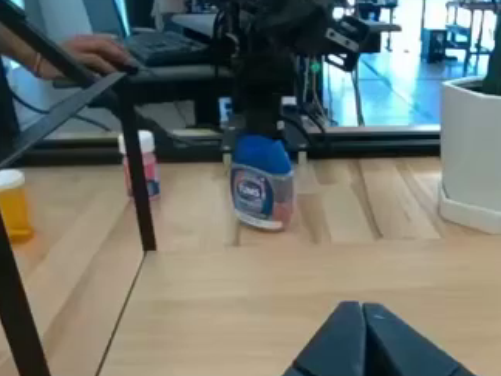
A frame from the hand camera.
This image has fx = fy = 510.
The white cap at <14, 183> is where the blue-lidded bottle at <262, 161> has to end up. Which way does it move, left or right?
left

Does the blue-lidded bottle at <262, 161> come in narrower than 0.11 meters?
yes

